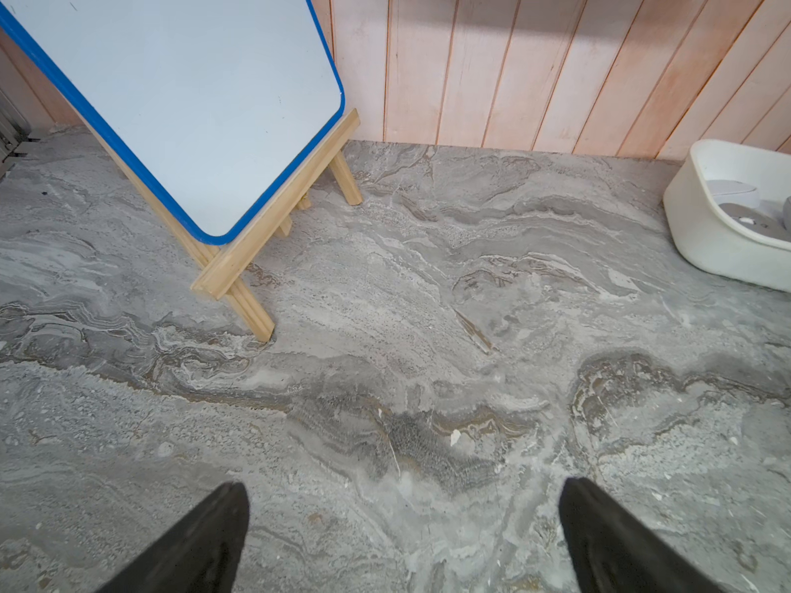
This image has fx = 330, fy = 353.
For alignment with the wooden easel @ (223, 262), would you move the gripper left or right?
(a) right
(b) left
b
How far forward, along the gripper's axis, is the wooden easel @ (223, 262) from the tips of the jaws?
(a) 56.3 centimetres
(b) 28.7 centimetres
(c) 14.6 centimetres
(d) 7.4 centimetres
c
